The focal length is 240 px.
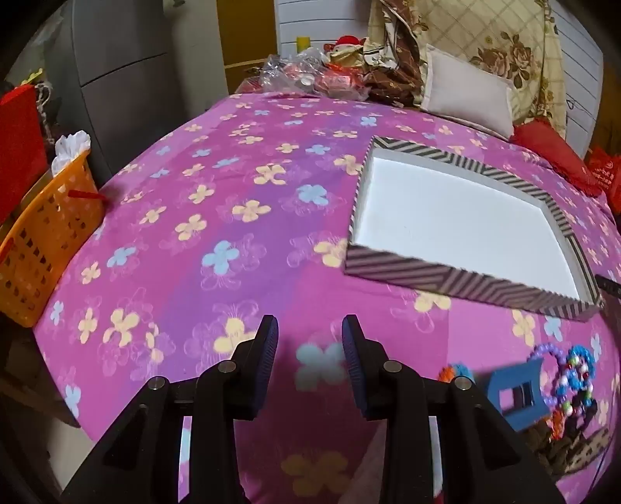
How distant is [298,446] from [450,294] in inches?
6.47

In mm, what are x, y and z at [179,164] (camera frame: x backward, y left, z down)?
(-374, 246, -181)

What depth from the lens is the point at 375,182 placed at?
0.929 feet

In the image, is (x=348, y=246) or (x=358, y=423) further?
(x=348, y=246)

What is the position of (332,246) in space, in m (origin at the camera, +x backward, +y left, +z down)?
(-0.222, -0.020, -0.013)

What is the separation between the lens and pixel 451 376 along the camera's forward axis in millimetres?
130

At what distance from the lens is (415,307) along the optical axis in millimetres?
176

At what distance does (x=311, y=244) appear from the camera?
225 millimetres

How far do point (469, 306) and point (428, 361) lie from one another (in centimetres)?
6.7

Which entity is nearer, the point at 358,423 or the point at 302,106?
the point at 358,423

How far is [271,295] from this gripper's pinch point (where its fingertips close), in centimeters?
6.9

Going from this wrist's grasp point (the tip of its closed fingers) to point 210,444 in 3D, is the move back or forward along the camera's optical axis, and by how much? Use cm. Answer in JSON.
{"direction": "back", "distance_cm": 8.8}

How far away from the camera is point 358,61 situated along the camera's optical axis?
0.697 m

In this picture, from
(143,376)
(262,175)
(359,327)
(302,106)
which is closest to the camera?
(359,327)

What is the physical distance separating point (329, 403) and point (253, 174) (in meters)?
0.295

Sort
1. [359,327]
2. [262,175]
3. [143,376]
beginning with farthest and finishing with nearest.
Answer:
[262,175] > [143,376] > [359,327]

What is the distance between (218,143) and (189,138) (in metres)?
0.120

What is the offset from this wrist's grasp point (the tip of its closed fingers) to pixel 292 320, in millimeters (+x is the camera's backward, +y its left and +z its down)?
(-46, 13, 10)

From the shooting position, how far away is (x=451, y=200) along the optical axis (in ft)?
0.853

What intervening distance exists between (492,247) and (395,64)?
862 mm

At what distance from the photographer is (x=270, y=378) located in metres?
0.148

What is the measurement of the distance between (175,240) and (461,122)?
945 millimetres

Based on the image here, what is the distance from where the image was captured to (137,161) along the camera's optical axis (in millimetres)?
431

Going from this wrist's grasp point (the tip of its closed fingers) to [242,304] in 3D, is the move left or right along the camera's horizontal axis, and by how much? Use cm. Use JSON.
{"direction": "left", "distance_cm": 5.5}

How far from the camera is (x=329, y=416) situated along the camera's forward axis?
129mm

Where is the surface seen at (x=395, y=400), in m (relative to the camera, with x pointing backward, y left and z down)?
(-0.061, -0.026, 0.043)

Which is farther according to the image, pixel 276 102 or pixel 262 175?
pixel 276 102
